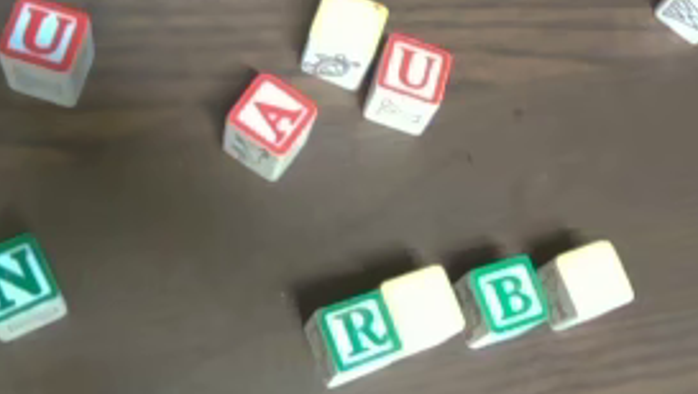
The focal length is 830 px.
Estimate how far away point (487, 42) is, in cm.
42.5
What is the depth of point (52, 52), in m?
0.342
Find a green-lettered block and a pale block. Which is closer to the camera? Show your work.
Green-lettered block: at (11, 282), depth: about 31.6 cm
Pale block: at (412, 67), depth: about 37.7 cm
Comparison: 31.6 < 37.7
Answer: green-lettered block
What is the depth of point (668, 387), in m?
0.398
